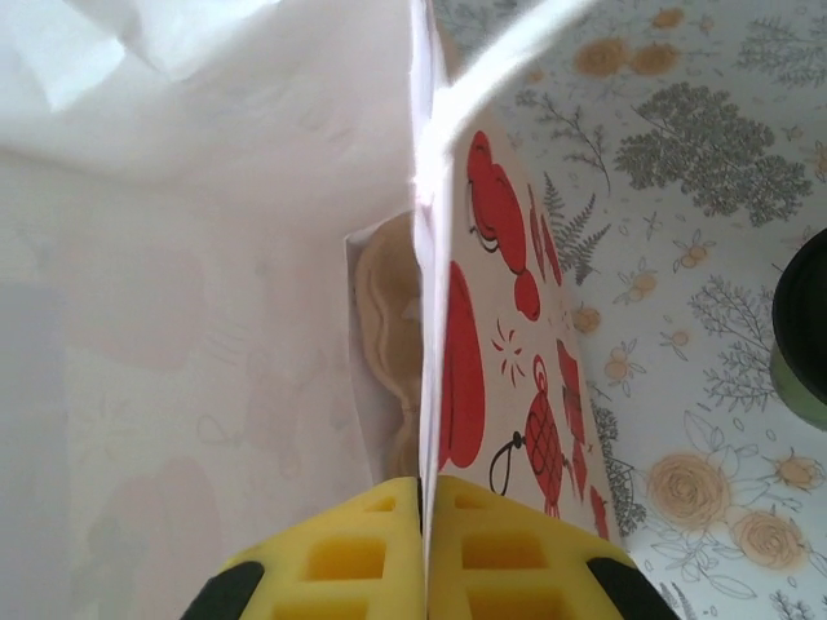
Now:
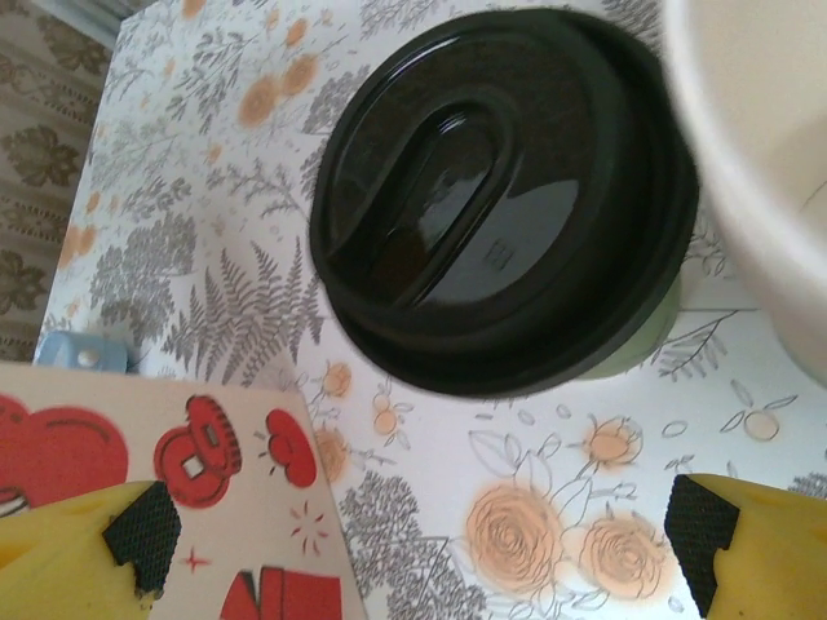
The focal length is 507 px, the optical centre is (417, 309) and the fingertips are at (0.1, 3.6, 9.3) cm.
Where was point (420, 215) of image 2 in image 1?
out of view
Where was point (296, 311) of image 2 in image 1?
[568, 251]
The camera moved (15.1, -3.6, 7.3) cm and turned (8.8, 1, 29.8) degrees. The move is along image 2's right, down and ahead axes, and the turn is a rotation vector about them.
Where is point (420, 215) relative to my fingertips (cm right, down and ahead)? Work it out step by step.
Match in image 1: out of view, so can't triangulate
Depth by eye: about 10.6 cm
Right of the camera = (x - centre x) * depth / focal length = (420 - 417) * 10.6 / 507 = 0.1 cm
Down from the camera = (y - centre y) * depth / focal length = (215 - 309) * 10.6 / 507 = -2.0 cm
Offset = (right, down, depth) - fingertips = (0.1, -2.0, 10.6) - (0.1, 3.6, 9.3) = (0.0, -5.6, 1.3) cm
If I closed now, would that point be between the fingertips? no
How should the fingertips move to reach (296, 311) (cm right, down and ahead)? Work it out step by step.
Match in image 1: (568, 251)
Lens distortion: small
With the camera's turn undone = (568, 251) rotated by (-8.8, -1, -29.8) degrees = (528, 262)
Shift in x = 528 - 296 = 232 px
Pixels from centre = 528 - 417 = 111 px
Depth = (focal length * move right - pixels from centre * move ahead) / shift = (507 * 15.1 - 111 * 7.3) / 232 = (7655.7 - 810.3) / 232 = 6845.4 / 232 = 29.5 cm
Right of the camera = (x - centre x) * depth / focal length = (296 - 417) * 29.5 / 507 = -7.0 cm
Down from the camera = (y - centre y) * depth / focal length = (311 - 309) * 29.5 / 507 = 0.1 cm
Offset = (right, down, depth) - fingertips = (-7.0, 0.1, 29.5) - (0.1, 3.6, 9.3) = (-7.1, -3.5, 20.2) cm
If I closed now, would that point be between the fingertips? no
